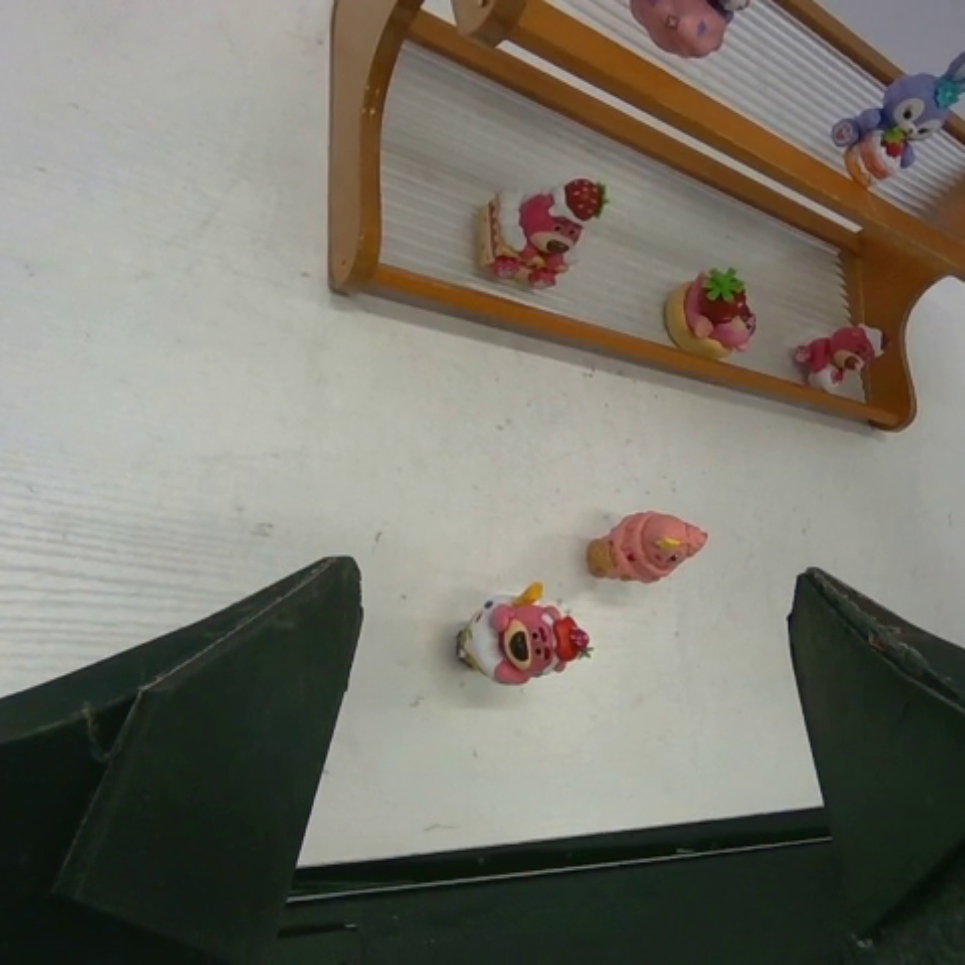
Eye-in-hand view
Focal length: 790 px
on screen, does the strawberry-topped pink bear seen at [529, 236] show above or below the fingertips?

above

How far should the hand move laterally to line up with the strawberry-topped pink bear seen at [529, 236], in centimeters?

left by 3.7 centimetres

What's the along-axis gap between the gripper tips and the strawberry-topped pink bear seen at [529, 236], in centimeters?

29.3 centimetres

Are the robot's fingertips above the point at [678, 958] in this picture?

yes

